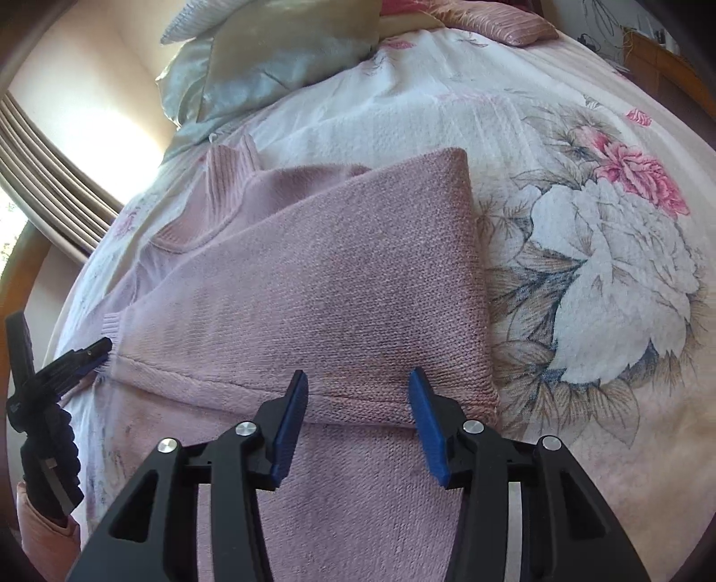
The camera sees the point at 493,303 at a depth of 126 mm.
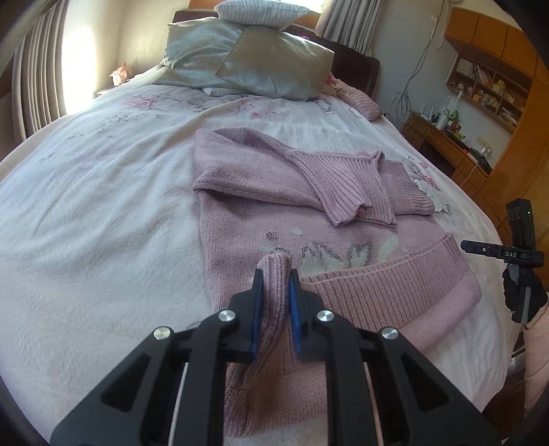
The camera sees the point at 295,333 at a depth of 75 mm.
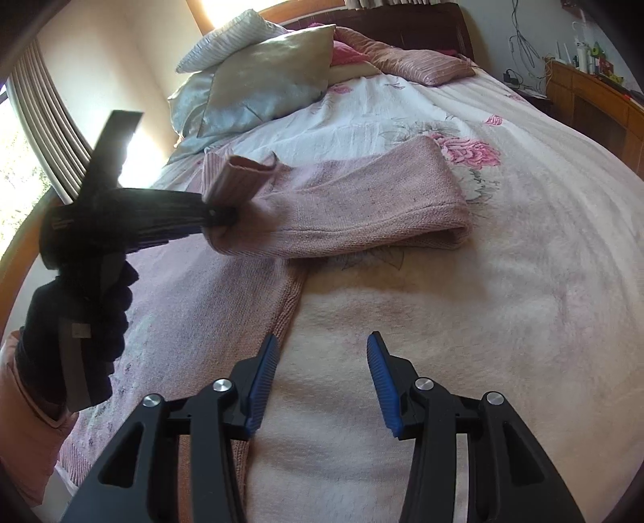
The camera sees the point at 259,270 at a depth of 219 mm.
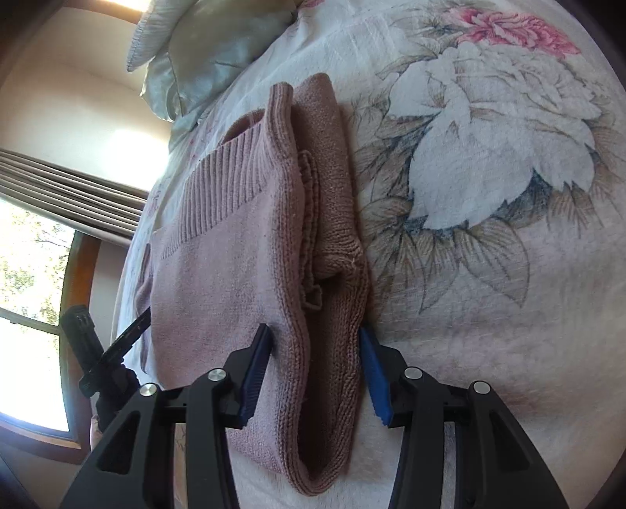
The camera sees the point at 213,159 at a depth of 180 mm.
